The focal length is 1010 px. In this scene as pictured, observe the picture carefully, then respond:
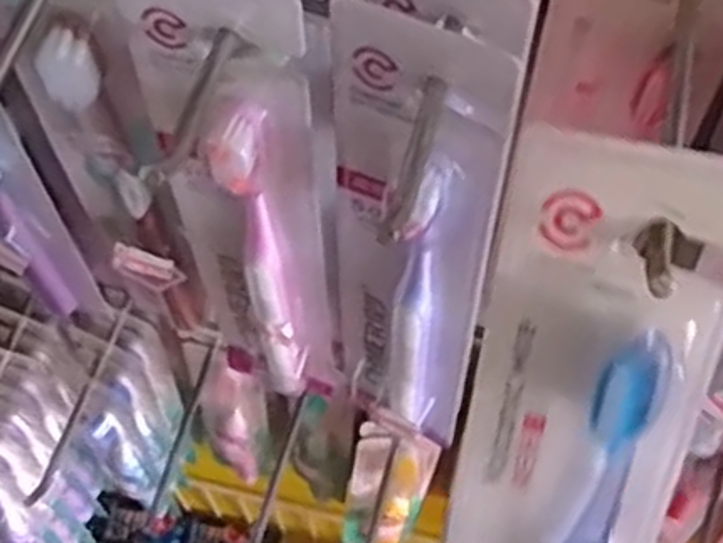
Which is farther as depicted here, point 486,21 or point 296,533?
point 296,533

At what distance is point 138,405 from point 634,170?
448 millimetres

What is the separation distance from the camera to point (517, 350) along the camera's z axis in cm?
26.3

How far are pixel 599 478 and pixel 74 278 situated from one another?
0.890 feet

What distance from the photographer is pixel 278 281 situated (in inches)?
14.55

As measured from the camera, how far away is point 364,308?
381mm

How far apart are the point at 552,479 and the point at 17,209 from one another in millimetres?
242

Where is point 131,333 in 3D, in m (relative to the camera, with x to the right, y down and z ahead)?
(-0.134, 0.037, 0.591)

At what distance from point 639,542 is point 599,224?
9.8cm

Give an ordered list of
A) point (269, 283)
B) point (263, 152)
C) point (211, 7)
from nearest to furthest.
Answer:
1. point (211, 7)
2. point (263, 152)
3. point (269, 283)

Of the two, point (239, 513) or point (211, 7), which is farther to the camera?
point (239, 513)

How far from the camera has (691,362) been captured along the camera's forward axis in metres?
0.249

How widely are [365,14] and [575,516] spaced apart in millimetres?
148

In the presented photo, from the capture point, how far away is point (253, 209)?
0.331 metres

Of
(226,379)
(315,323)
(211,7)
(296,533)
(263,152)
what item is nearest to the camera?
(211,7)

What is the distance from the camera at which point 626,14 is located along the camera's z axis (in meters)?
0.311

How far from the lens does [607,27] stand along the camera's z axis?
317 millimetres

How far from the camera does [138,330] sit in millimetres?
591

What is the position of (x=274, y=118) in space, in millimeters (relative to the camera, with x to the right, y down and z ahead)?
(-25, -44, 294)

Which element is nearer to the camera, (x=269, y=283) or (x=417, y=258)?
(x=417, y=258)

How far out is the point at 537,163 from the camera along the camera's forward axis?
0.240 meters

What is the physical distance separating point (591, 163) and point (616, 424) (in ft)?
0.214

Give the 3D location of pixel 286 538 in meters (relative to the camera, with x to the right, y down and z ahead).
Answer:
(-0.070, 0.253, 0.937)
